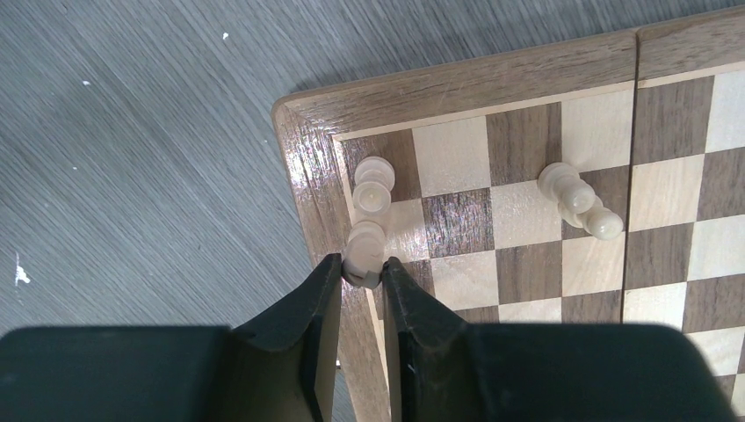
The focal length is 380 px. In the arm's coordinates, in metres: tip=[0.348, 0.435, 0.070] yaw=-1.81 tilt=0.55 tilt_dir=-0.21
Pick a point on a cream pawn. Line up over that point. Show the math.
Cream pawn: pixel (365, 246)
Where the gripper would land: (360, 261)
Error right in the picture ~ 0.003 m
Error up in the picture ~ 0.012 m
Picture right, in the arm's axes = (cos(yaw), sin(yaw)) = (cos(-1.81), sin(-1.81)) = (-0.237, -0.972)
Picture up, in the arm's axes = (-sin(yaw), cos(yaw)) = (0.972, -0.237)
Move = error right * picture right + error up * picture up = 0.003 * (-0.237, -0.972) + 0.012 * (0.972, -0.237) = (0.011, -0.006) m
New position = tip + move = (0.348, 0.435) + (0.011, -0.006) = (0.359, 0.429) m
Distance to move = sqrt(0.011**2 + (-0.006)**2) = 0.013 m
Lined up before moving (within 0.02 m)? 0.013 < 0.02, so yes
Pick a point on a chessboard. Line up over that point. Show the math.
Chessboard: pixel (457, 84)
Where the gripper would land: (360, 261)
Error right in the picture ~ 0.038 m
Error up in the picture ~ 0.066 m
Picture right, in the arm's axes = (cos(yaw), sin(yaw)) = (cos(-1.81), sin(-1.81)) = (-0.237, -0.972)
Picture up, in the arm's axes = (-sin(yaw), cos(yaw)) = (0.972, -0.237)
Move = error right * picture right + error up * picture up = 0.038 * (-0.237, -0.972) + 0.066 * (0.972, -0.237) = (0.055, -0.053) m
New position = tip + move = (0.348, 0.435) + (0.055, -0.053) = (0.403, 0.382) m
Distance to move = sqrt(0.055**2 + (-0.053)**2) = 0.076 m
Lined up before moving (within 0.02 m)? 0.076 >= 0.02, so no
